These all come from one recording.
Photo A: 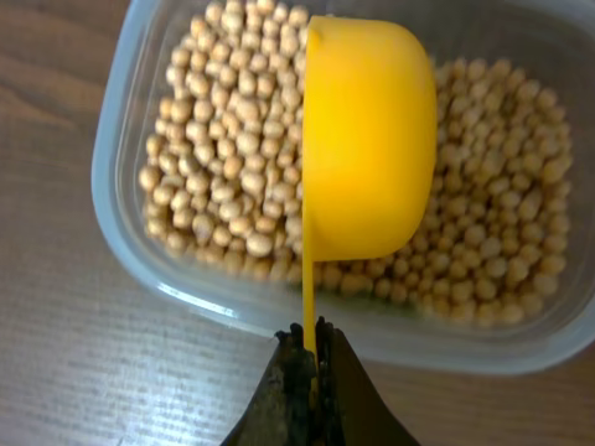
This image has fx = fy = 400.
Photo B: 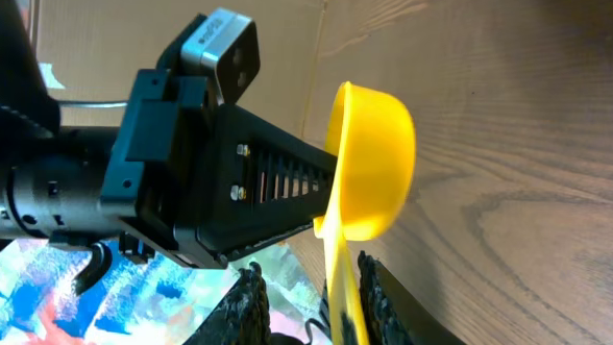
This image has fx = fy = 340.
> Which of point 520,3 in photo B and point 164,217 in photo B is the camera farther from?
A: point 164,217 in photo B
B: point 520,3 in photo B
B
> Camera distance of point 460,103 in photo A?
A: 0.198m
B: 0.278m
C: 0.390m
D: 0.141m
D
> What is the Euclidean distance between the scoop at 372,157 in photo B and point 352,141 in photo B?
0.009m
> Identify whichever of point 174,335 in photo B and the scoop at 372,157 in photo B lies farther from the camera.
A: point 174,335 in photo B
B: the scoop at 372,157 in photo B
A
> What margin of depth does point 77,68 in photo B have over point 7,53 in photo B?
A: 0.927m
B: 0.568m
B
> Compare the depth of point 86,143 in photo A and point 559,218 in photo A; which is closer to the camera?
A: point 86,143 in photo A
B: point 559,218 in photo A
B
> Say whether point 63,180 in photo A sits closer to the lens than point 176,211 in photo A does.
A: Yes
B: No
B
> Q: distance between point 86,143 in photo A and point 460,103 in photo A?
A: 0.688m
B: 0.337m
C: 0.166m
C
